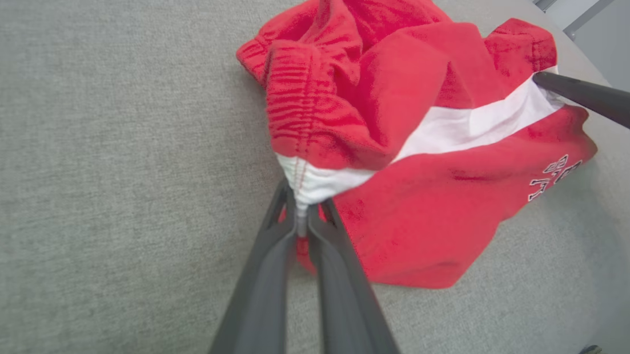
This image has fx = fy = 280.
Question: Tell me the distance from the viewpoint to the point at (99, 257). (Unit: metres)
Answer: 0.117

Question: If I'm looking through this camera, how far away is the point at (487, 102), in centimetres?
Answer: 20.3

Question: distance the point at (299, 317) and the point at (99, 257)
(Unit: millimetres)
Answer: 94

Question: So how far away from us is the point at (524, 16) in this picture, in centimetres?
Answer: 41.6

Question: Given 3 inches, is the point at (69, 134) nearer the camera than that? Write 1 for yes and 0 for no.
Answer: 0

